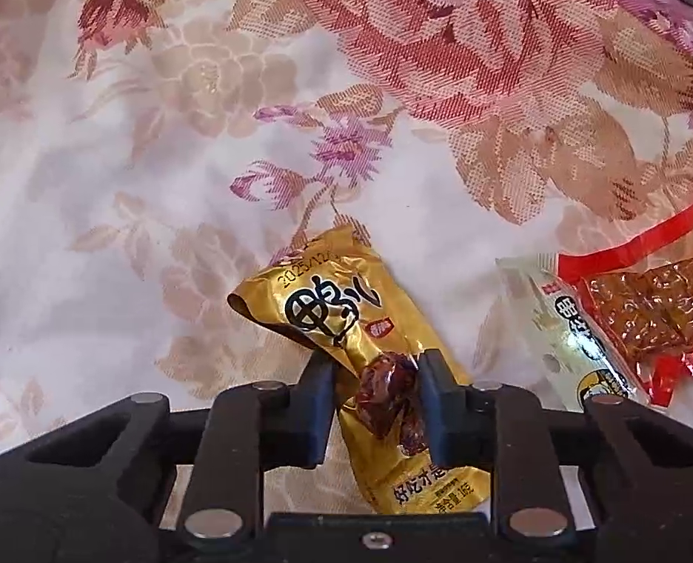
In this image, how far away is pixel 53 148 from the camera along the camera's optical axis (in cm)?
18.4

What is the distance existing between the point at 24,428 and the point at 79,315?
0.133 feet

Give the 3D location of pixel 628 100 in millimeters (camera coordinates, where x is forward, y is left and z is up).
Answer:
(219, -128, 81)

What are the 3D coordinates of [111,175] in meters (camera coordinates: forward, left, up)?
(0.185, 0.085, 0.036)

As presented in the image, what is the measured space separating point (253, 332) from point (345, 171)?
2.92 inches

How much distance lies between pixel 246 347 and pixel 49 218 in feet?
0.268

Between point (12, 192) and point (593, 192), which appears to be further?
point (593, 192)

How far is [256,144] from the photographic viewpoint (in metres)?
0.209

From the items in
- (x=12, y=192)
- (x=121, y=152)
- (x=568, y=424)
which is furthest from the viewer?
(x=121, y=152)

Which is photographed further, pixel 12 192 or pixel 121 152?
pixel 121 152

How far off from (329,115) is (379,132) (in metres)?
0.022

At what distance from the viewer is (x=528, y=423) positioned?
8.7cm

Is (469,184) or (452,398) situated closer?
(452,398)

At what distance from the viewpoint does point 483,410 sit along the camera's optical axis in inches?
4.13

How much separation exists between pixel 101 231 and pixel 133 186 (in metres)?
0.022

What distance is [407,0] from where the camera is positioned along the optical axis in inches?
8.65

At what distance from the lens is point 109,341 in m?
0.162

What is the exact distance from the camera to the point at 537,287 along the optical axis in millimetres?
194

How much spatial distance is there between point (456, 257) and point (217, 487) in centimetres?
14.5

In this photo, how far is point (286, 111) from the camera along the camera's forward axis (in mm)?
218

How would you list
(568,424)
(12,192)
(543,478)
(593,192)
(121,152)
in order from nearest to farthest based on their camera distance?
(543,478)
(568,424)
(12,192)
(121,152)
(593,192)

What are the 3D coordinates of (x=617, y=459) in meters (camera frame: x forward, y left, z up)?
(0.073, -0.040, -0.028)

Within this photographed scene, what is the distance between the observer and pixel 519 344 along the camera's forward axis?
0.185m
